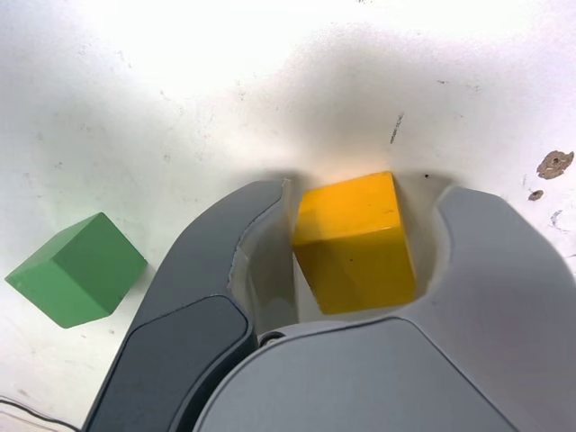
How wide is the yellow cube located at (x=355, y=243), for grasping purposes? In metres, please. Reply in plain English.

The yellow cube located at (x=355, y=243) is roughly 0.039 metres across.

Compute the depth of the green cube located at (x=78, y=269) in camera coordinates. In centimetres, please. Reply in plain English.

In camera coordinates, the green cube located at (x=78, y=269) has a depth of 16.7 centimetres.

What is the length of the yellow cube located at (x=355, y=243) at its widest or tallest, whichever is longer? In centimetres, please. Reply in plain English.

The maximum extent of the yellow cube located at (x=355, y=243) is roughly 5.4 centimetres.

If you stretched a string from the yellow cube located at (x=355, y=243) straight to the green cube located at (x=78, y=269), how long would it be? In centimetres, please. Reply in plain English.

The yellow cube located at (x=355, y=243) and the green cube located at (x=78, y=269) are 13.3 centimetres apart.

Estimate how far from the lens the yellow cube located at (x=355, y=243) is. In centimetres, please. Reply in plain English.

Relative to the camera, the yellow cube located at (x=355, y=243) sits at a depth of 12.0 centimetres.

